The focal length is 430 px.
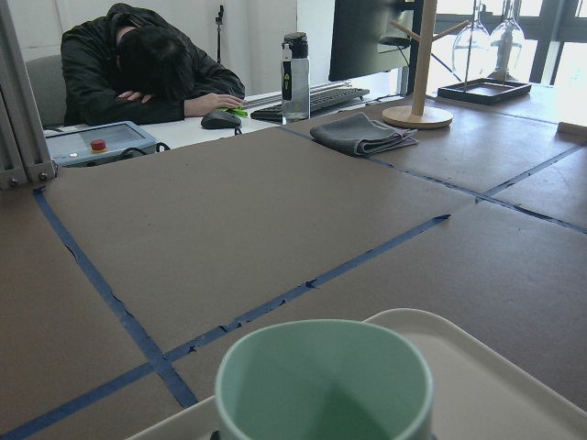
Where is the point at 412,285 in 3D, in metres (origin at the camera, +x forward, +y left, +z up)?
(0.342, -0.095, -0.051)

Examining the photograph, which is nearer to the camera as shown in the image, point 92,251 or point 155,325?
point 155,325

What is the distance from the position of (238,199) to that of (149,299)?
7.57 inches

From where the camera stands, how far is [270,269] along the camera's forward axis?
36.3 centimetres

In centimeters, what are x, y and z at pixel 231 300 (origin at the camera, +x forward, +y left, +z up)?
(32.8, 4.8, -6.0)

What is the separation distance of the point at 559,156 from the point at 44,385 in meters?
0.672

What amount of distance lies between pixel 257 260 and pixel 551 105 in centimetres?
82.8

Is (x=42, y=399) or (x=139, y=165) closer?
(x=42, y=399)

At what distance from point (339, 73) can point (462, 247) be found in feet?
2.242

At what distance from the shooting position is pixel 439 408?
0.775 feet

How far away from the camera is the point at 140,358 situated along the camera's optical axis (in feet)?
0.902

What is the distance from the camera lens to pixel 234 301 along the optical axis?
0.327 meters

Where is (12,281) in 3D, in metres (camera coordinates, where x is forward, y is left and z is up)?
(0.352, 0.233, -0.049)

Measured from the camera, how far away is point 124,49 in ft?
3.939

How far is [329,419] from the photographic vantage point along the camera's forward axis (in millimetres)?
157

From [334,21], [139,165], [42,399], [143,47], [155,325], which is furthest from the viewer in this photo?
[143,47]

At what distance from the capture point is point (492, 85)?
3.297 feet

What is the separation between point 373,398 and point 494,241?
0.991ft

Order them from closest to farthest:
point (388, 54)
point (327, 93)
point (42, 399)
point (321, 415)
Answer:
point (321, 415), point (42, 399), point (388, 54), point (327, 93)

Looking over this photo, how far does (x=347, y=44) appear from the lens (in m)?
0.951

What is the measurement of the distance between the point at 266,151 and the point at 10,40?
339 millimetres

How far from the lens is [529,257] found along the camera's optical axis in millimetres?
377

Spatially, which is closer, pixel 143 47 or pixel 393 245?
pixel 393 245
